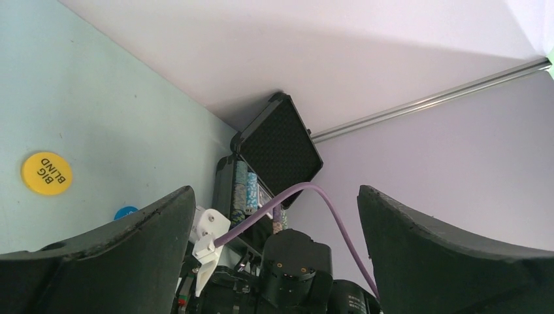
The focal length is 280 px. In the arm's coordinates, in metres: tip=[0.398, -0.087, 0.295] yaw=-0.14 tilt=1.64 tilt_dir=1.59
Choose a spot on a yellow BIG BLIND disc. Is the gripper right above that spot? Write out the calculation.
Yellow BIG BLIND disc: pixel (46, 173)
Where the gripper would land: left of the picture
Error right in the picture ≈ -0.013 m, ignoring height (the point only appears right of the landing spot because of the viewpoint)
Error up in the picture ≈ 0.124 m
Picture right, in the arm's axes = (cos(yaw), sin(yaw)) = (cos(-0.14), sin(-0.14)) = (0.990, -0.140)
Picture up, in the arm's axes = (-sin(yaw), cos(yaw)) = (0.140, 0.990)
Move = error right * picture right + error up * picture up = -0.013 * (0.990, -0.140) + 0.124 * (0.140, 0.990) = (0.004, 0.125) m
Target = tip + move = (0.398, -0.087) + (0.004, 0.125) = (0.402, 0.038) m
Distance to move = sqrt(0.004^2 + 0.125^2) = 0.125 m
Lined up (within 0.02 m)? 0.125 >= 0.02, so no
